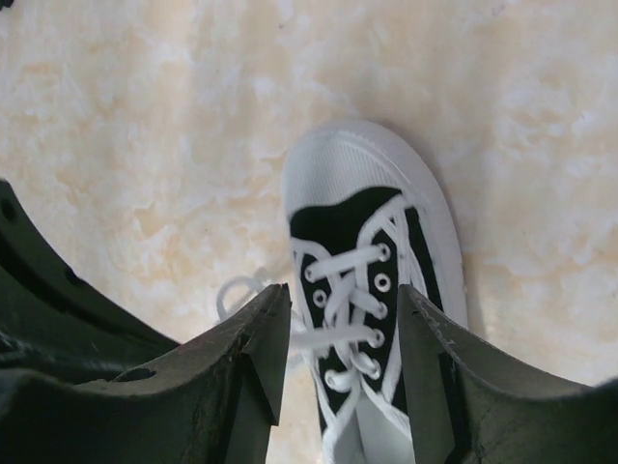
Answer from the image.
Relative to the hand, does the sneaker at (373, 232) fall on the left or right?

Right.

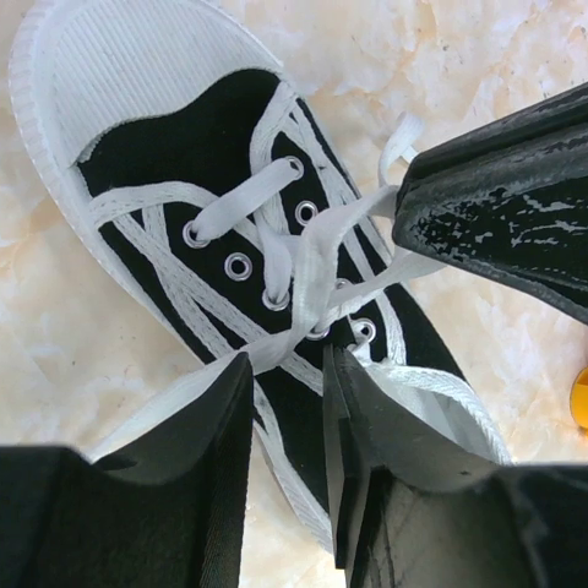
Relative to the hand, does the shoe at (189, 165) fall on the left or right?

Left.

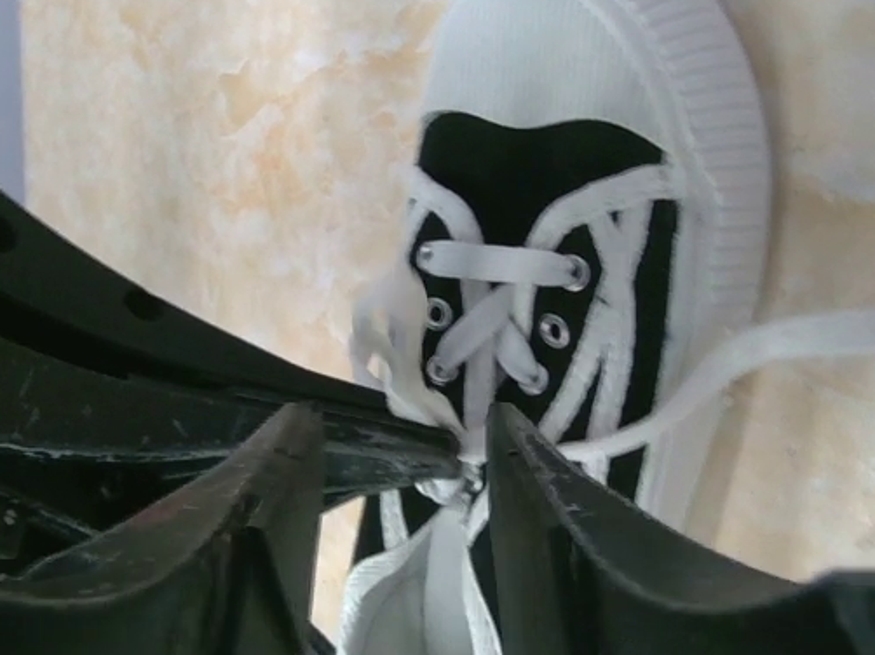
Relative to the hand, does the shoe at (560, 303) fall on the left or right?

Right.

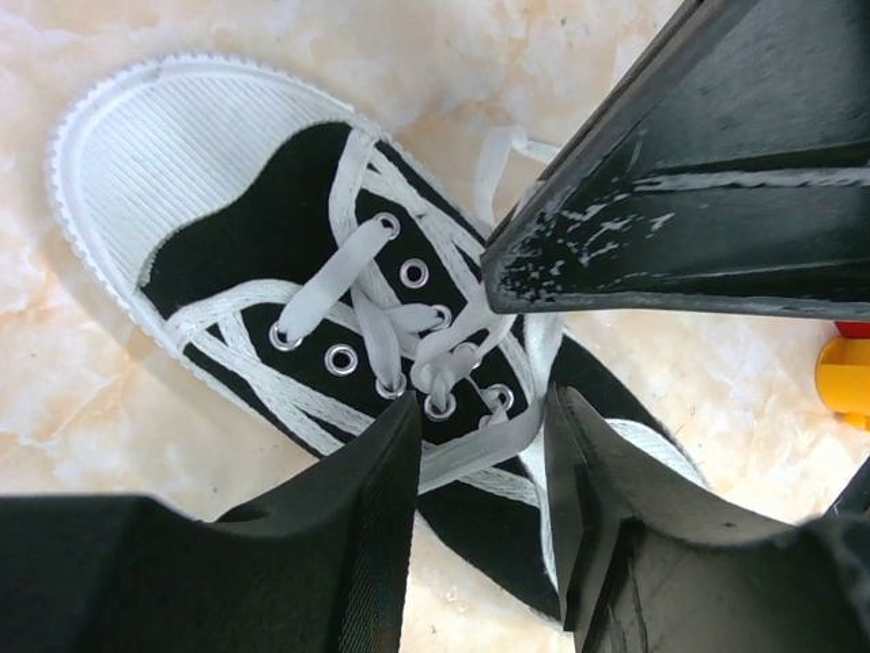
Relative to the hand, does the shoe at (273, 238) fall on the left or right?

Left.

